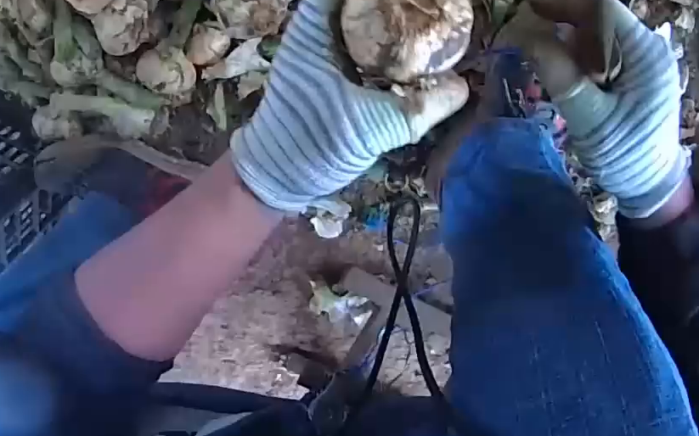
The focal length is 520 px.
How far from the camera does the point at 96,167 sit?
515 millimetres

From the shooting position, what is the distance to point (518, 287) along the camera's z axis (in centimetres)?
29.8

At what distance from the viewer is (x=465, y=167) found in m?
0.420

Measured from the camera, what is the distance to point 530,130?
40.7cm

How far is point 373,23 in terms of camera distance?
8.50 inches

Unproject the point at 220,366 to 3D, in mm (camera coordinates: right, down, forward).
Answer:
(-204, 255, 841)

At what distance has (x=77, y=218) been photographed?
0.503 meters

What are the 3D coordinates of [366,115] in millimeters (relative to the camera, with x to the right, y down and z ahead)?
(8, -44, 226)

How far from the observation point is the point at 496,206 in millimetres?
365

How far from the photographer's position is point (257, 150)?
0.253 meters

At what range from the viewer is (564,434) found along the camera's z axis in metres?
0.196

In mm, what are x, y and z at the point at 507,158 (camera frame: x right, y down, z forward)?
(123, -41, 390)
